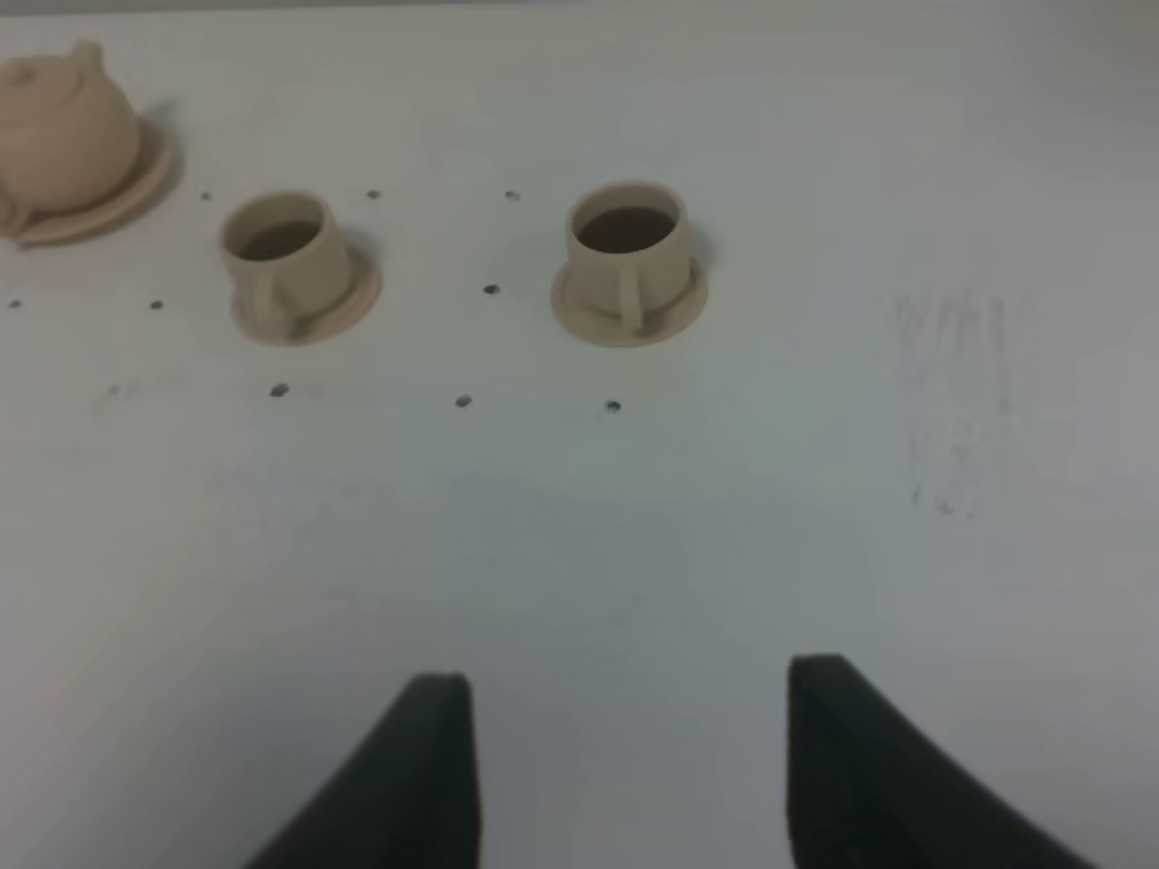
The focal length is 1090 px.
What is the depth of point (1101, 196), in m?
0.532
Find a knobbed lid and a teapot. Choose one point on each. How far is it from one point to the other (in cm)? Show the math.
Knobbed lid: at (38, 85), depth ≈ 57.7 cm
Teapot: at (69, 131), depth ≈ 58.2 cm
Gap across the image ≈ 2.6 cm
Depth gap = 58.2 - 57.7 = 0.5 cm
Total distance = √(gap across the image² + depth gap²) = √(2.6² + 0.5²) = 2.6 cm
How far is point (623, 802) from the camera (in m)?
0.363
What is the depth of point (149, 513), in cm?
47.5
